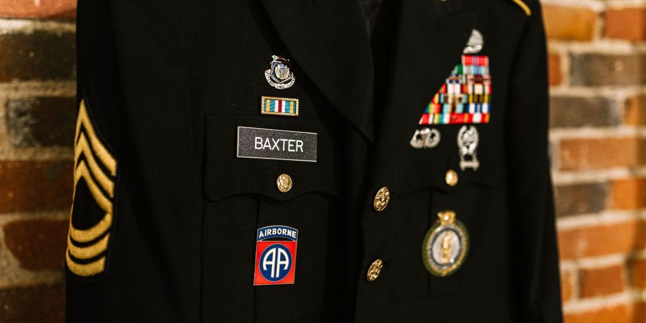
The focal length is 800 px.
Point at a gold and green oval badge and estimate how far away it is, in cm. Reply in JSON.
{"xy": [445, 245], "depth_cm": 70.9}
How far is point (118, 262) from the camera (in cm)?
57.7
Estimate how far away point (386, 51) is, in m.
0.69
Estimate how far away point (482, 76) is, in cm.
72.1
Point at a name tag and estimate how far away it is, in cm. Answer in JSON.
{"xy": [276, 144], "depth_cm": 63.7}
